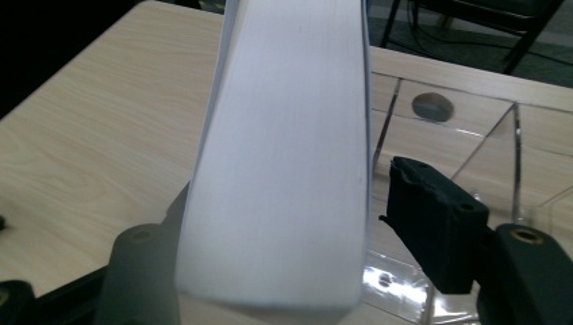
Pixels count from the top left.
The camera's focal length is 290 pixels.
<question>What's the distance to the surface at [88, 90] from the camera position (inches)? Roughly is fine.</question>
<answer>17in.</answer>
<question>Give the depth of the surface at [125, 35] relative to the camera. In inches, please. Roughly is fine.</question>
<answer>20in.</answer>
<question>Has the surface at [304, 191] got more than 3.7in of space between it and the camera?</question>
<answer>No.</answer>
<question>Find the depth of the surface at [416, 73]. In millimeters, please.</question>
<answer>395mm.</answer>
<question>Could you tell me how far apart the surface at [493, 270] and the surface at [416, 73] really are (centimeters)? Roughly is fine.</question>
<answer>38cm.</answer>
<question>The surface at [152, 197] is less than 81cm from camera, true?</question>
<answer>Yes.</answer>
